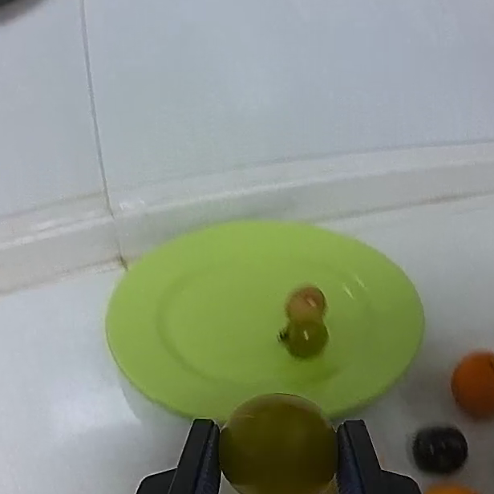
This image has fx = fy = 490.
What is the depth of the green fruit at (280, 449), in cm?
11.3
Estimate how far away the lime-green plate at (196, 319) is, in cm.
33.4
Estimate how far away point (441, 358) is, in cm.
32.3
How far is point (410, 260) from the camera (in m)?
0.42
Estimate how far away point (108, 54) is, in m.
0.32
